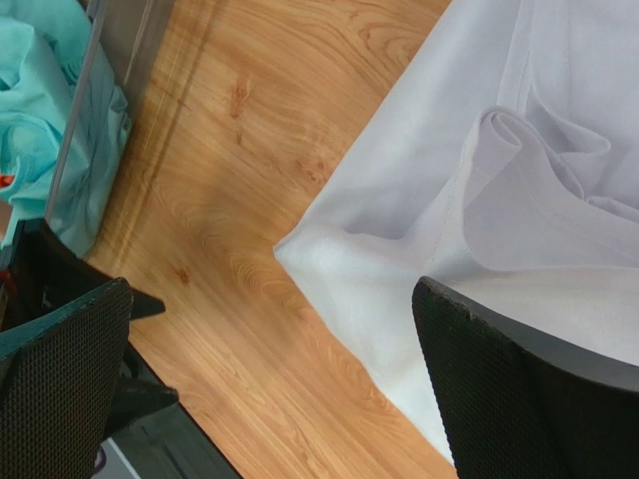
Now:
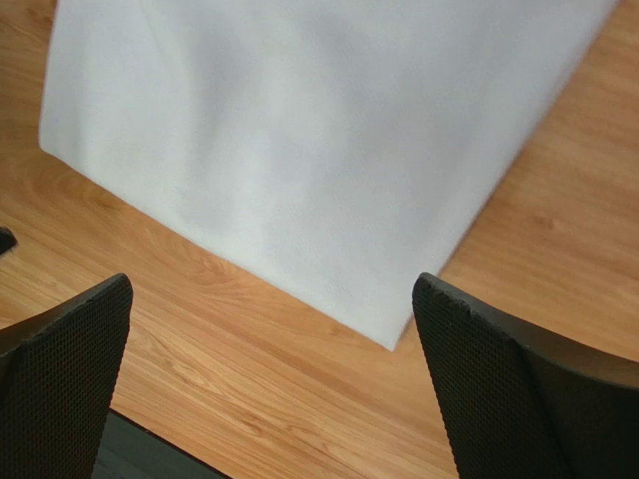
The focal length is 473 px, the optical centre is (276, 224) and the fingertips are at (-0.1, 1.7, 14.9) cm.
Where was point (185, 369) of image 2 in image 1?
[317, 465]
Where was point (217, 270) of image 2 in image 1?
[380, 403]
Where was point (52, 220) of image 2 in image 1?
[250, 309]
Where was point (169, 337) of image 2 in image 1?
[314, 436]
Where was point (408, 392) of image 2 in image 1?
out of view
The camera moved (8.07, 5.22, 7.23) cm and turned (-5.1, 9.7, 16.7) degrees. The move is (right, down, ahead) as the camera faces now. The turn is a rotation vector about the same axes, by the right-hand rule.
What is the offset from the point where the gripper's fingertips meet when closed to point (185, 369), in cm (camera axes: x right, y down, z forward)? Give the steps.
In image 1: (317, 465)
Lens distortion: small
Corrected for the turn = (317, 465) rotated by (5.1, -9.7, -16.7) degrees = (296, 403)
Parallax in x = 296 − 185 = 111 px
Pixels from centre = 296 − 276 = 20 px
Depth = (focal length × move right − pixels from centre × move ahead) / parallax = (473 × 8.07 − 20 × 7.23) / 111 = (3817.11 − 144.6) / 111 = 3672.51 / 111 = 33.1 cm
Right of the camera = (x − centre x) × depth / focal length = (185 − 276) × 33.1 / 473 = -6.4 cm
Down from the camera = (y − centre y) × depth / focal length = (369 − 224) × 33.1 / 473 = 10.1 cm
From the fingertips = (right, down, depth) − fingertips = (-6.4, 10.1, 33.1) − (-0.1, 1.7, 14.9) = (-6.3, 8.4, 18.2) cm
Would closing now pinch that exact spot? no
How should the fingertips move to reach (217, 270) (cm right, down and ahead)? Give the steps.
In image 1: (380, 403)
Lens distortion: small
Corrected for the turn = (380, 403) rotated by (5.1, -9.7, -16.7) degrees = (336, 329)
Parallax in x = 336 − 217 = 119 px
Pixels from centre = 336 − 276 = 60 px
Depth = (focal length × move right − pixels from centre × move ahead) / parallax = (473 × 8.07 − 60 × 7.23) / 119 = (3817.11 − 433.8) / 119 = 3383.31 / 119 = 28.4 cm
Right of the camera = (x − centre x) × depth / focal length = (217 − 276) × 28.4 / 473 = -3.5 cm
Down from the camera = (y − centre y) × depth / focal length = (270 − 224) × 28.4 / 473 = 2.8 cm
From the fingertips = (right, down, depth) − fingertips = (-3.5, 2.8, 28.4) − (-0.1, 1.7, 14.9) = (-3.4, 1.1, 13.5) cm
Would closing now pinch that exact spot? no
